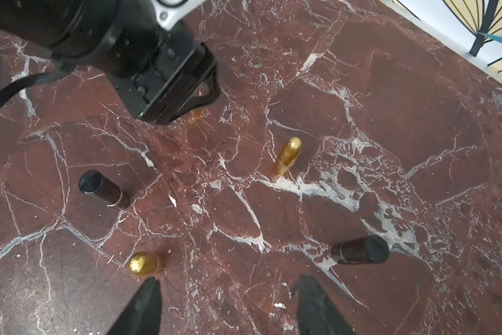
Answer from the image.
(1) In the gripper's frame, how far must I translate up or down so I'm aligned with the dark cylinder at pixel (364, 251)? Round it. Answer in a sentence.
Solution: The up/down move of the end effector in its own frame that lines it up with the dark cylinder at pixel (364, 251) is 4 in down.
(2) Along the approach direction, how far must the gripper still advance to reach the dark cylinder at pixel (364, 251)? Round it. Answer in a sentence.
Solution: Along the gripper's pointing direction, the dark cylinder at pixel (364, 251) lies ahead of the fingertips by 4 in.
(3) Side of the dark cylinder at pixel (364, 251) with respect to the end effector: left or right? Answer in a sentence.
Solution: The dark cylinder at pixel (364, 251) is positioned to the gripper's right.
